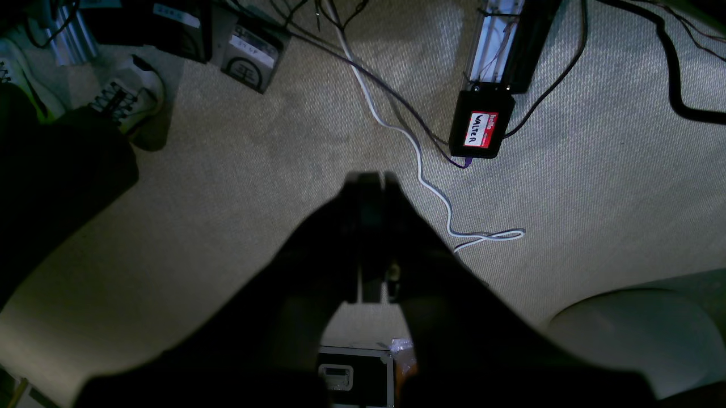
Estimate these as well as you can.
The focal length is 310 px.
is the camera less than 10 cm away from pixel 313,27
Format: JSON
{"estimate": false}
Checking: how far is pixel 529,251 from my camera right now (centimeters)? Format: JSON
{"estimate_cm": 32.2}
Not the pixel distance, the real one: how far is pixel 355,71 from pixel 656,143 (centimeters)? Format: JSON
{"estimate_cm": 24.3}
